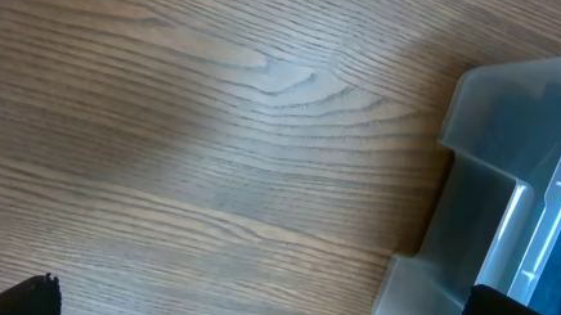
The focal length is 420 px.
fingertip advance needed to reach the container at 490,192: 17.7 centimeters
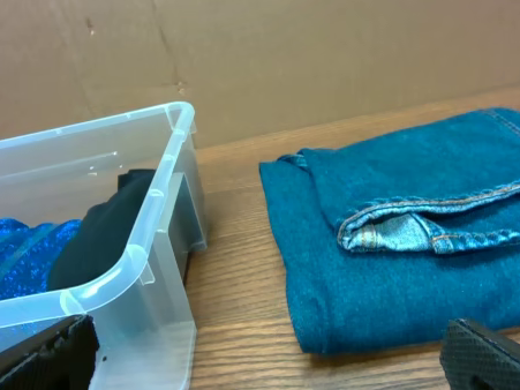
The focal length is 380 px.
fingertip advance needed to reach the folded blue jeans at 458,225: 18.1 centimeters
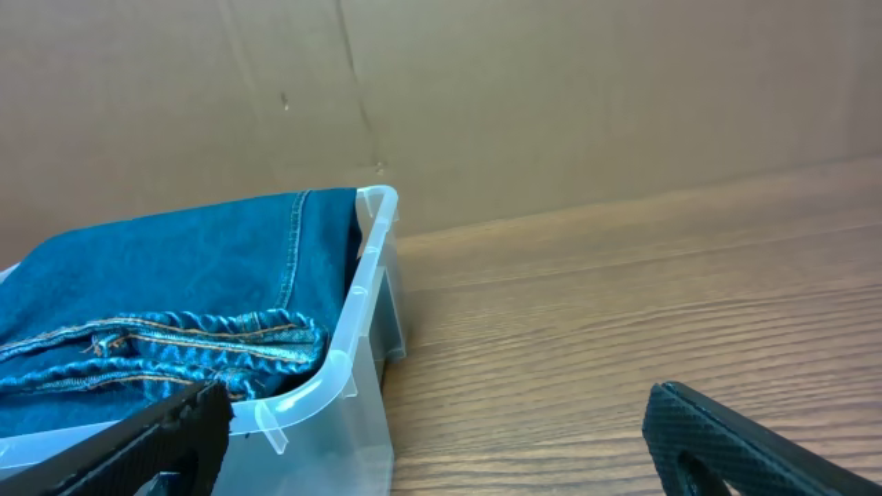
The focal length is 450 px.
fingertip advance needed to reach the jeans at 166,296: 20.6 centimeters
